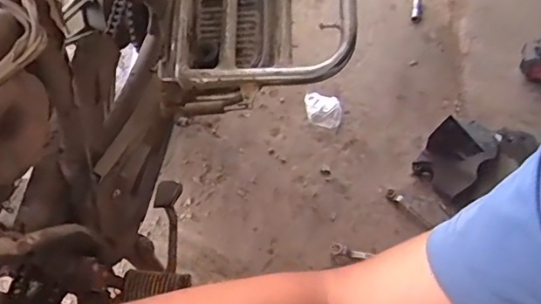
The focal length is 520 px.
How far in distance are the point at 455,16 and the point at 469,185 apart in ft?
1.64

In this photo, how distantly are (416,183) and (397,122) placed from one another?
17.8 cm

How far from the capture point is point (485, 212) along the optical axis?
30.2cm

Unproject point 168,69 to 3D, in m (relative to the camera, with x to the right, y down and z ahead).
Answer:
(-0.120, -0.098, 0.613)

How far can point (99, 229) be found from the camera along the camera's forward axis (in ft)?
2.08

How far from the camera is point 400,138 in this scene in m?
1.14

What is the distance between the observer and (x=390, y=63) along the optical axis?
126.1cm

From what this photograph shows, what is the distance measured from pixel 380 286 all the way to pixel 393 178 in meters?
0.77

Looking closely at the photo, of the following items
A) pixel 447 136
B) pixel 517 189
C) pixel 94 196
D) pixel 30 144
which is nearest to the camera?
pixel 517 189

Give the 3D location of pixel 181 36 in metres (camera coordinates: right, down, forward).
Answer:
(-0.112, -0.145, 0.649)

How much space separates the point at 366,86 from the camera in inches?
48.09

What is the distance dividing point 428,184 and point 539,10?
0.57m

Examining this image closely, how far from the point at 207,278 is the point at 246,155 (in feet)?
0.91

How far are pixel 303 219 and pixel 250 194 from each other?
0.12m

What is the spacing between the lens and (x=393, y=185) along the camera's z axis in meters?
1.08

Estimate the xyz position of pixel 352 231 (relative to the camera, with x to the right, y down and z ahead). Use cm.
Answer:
(16.0, 15.7, 102.0)

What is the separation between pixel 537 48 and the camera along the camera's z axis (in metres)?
1.13

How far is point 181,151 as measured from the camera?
1.13 metres

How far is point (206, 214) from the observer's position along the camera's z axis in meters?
1.04

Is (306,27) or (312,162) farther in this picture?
(306,27)

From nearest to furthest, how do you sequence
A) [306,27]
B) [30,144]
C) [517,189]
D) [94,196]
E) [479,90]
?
[517,189], [30,144], [94,196], [479,90], [306,27]

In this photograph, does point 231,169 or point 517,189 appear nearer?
point 517,189

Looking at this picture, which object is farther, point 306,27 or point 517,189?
point 306,27
